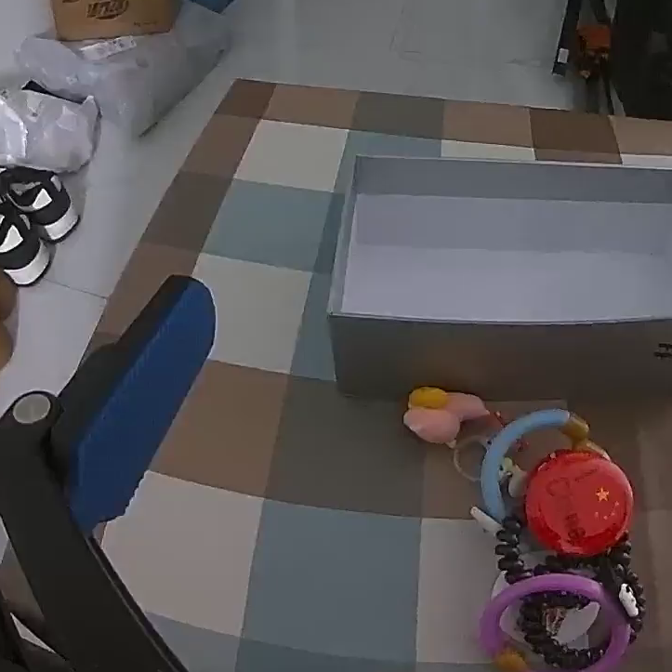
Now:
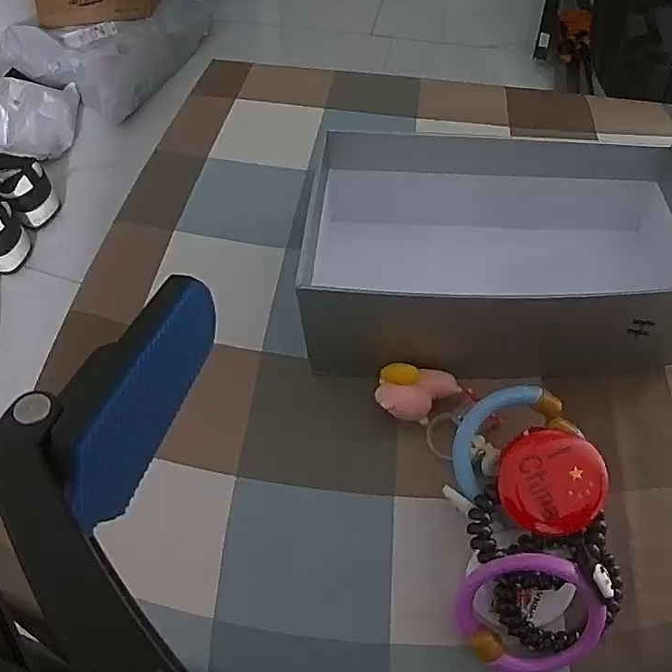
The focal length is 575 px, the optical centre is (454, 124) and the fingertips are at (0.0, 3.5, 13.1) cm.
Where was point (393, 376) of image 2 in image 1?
[422, 400]
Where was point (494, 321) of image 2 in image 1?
[526, 348]
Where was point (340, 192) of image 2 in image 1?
[368, 216]
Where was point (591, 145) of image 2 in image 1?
[616, 168]
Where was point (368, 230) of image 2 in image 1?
[396, 253]
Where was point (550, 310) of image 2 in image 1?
[582, 338]
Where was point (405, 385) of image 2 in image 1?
[434, 408]
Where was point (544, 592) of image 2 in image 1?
[569, 611]
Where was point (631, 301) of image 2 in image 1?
[658, 326]
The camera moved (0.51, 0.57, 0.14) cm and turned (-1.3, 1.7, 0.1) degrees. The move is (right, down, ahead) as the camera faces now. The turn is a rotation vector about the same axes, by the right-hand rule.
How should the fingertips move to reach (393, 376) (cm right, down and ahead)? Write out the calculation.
In image 1: (422, 400)
Lens distortion: too large to triangulate
Depth by eye ≈ 20.7 cm
Right of the camera ≈ -2.4 cm
Down from the camera ≈ 9.8 cm
Offset = (right, down, depth) - fingertips = (-2.4, 9.8, 20.7) - (0.0, 3.5, 13.1) = (-2.4, 6.3, 7.6) cm
Is that point where the fingertips would close? no
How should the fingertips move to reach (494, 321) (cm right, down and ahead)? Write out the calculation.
In image 1: (526, 348)
Lens distortion: too large to triangulate
Depth by eye ≈ 20.7 cm
Right of the camera ≈ 1.5 cm
Down from the camera ≈ 7.4 cm
Offset = (right, down, depth) - fingertips = (1.5, 7.4, 20.7) - (0.0, 3.5, 13.1) = (1.5, 3.9, 7.6) cm
Is that point where the fingertips would close? no
